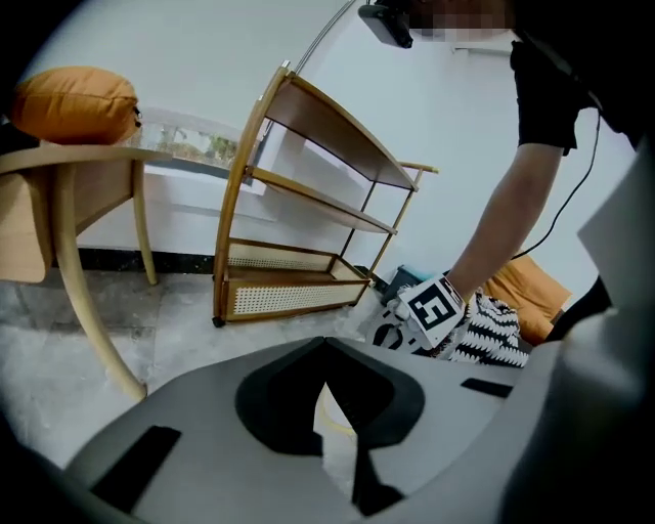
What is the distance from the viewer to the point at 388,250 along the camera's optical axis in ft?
3.901

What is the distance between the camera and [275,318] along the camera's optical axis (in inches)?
21.54

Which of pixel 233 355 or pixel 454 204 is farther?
pixel 454 204

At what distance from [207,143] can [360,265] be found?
1243 mm

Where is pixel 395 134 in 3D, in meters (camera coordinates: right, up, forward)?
(0.449, 0.814, 0.770)

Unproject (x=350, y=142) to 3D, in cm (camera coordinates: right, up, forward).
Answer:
(8.1, 38.0, 41.8)

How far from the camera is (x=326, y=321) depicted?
0.647 m

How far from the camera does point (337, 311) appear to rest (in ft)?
2.431

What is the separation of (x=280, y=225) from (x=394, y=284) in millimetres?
759

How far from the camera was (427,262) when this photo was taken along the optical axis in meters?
0.992

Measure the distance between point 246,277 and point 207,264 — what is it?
177mm

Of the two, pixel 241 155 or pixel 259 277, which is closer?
pixel 241 155

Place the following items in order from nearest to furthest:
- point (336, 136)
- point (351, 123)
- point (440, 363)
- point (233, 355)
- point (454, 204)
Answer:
point (440, 363) < point (351, 123) < point (233, 355) < point (336, 136) < point (454, 204)

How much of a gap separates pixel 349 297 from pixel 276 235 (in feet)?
1.473

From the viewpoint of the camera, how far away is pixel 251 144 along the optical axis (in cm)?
24.7

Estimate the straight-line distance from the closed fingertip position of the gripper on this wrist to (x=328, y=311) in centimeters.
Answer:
63.1

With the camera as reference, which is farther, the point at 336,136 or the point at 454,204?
the point at 454,204

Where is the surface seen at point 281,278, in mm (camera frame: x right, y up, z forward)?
(-206, -82, 719)

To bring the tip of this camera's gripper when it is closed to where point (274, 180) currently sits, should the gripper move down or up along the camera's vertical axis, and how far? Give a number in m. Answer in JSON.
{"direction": "up", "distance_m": 0.215}

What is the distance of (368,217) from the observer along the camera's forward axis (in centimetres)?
50.1

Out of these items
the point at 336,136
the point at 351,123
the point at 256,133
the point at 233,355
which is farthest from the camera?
the point at 336,136

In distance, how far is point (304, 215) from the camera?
727 millimetres

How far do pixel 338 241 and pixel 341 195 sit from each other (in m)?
0.282

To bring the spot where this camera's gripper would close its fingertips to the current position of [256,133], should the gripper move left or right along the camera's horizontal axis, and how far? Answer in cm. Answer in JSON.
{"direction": "left", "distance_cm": 14.6}

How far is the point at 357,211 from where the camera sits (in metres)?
0.453

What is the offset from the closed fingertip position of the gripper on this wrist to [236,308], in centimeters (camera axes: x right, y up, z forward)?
(-26.5, -8.3, 29.4)
